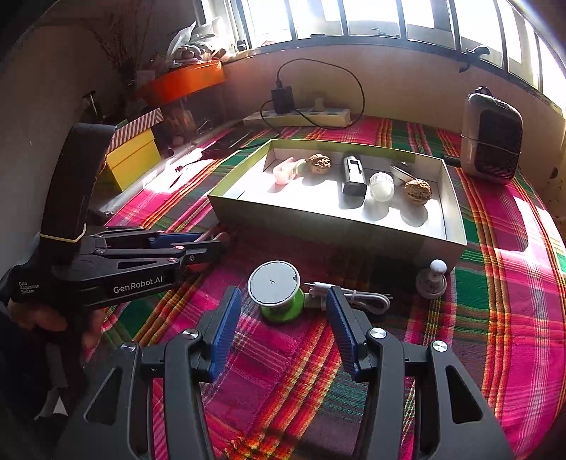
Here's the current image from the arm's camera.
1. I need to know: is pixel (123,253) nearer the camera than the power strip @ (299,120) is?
Yes
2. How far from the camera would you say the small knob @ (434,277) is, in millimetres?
Approx. 125 millimetres
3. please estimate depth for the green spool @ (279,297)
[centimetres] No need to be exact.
Approx. 13 centimetres
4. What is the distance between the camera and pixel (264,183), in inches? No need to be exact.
Approx. 11 inches
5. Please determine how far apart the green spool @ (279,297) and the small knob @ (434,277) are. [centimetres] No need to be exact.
Approx. 11 centimetres
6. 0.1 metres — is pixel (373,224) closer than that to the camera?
No
